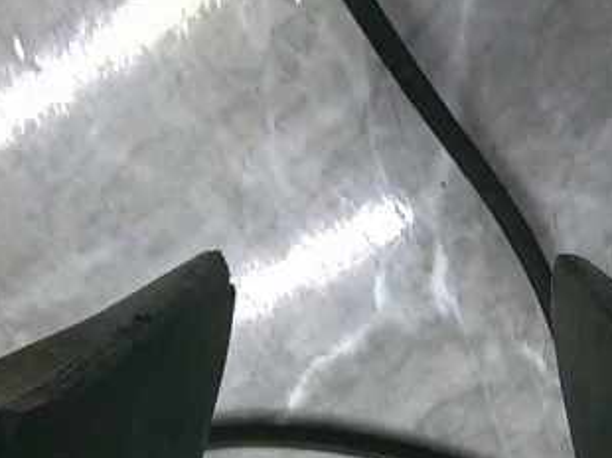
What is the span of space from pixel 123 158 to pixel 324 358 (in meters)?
0.07

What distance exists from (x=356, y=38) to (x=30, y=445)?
0.385ft

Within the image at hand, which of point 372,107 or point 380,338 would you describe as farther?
point 380,338

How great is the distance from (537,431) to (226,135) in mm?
117

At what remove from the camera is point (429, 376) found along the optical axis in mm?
210

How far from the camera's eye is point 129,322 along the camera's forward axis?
0.11 metres

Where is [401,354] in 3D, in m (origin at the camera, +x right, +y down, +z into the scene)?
(0.026, 0.033, 0.208)

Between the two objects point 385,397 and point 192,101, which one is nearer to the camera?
point 192,101

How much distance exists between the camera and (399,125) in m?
0.18

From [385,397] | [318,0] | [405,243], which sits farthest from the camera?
[385,397]

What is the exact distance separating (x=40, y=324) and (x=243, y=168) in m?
0.08

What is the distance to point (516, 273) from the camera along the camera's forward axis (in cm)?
19.1

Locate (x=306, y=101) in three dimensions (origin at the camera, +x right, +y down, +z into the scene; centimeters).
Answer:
(0.0, -3.0, 18.0)

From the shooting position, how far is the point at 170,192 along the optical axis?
0.20m

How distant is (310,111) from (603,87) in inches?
2.64

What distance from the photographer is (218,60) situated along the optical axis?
17.9 centimetres

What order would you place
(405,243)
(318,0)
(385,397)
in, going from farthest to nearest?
(385,397), (405,243), (318,0)

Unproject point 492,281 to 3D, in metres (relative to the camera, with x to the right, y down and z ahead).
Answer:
(0.047, 0.013, 0.194)

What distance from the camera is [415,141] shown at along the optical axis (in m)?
0.18

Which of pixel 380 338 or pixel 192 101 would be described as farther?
pixel 380 338

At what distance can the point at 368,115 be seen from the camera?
0.18 meters

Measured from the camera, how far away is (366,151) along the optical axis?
18.3 centimetres
